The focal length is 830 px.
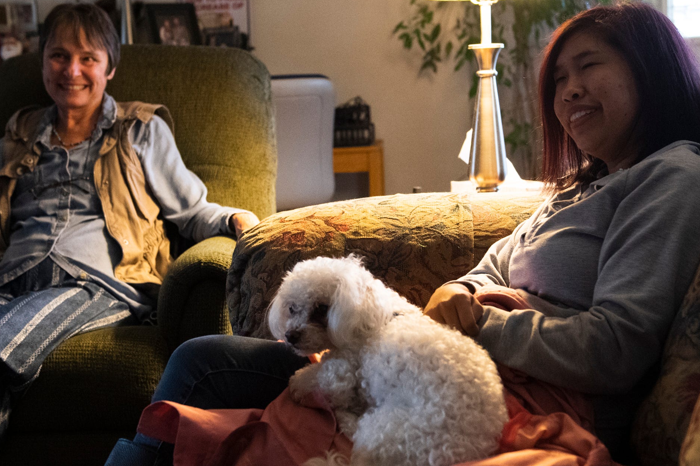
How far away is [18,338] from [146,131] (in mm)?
667

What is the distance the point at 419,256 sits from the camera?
1461 millimetres

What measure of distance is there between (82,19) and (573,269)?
146cm

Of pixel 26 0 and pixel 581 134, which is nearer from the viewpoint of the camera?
pixel 581 134

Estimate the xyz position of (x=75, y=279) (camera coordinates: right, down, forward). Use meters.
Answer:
(-0.63, 0.11, 1.91)

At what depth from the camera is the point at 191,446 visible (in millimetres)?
1039

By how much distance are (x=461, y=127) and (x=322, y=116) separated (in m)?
0.84

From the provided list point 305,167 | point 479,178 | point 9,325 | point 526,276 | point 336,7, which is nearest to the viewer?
point 526,276

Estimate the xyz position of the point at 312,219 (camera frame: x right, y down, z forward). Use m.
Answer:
(-0.07, -0.02, 1.49)

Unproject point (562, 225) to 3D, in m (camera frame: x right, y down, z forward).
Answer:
(0.31, -0.01, 1.22)

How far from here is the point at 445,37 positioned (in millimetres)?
3508

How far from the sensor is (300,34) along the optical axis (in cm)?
366

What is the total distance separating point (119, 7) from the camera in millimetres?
3608

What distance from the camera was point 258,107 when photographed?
2.29m

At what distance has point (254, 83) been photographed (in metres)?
2.30

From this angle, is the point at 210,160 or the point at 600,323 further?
the point at 210,160

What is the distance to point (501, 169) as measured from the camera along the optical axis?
1990mm

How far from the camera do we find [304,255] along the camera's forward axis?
143 cm

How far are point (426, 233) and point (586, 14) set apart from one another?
0.46 metres

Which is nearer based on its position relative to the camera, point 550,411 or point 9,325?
point 550,411

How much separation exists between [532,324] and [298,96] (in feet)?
6.62

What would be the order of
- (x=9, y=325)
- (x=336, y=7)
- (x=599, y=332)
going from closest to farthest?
1. (x=599, y=332)
2. (x=9, y=325)
3. (x=336, y=7)

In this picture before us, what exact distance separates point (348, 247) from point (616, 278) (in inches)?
20.7
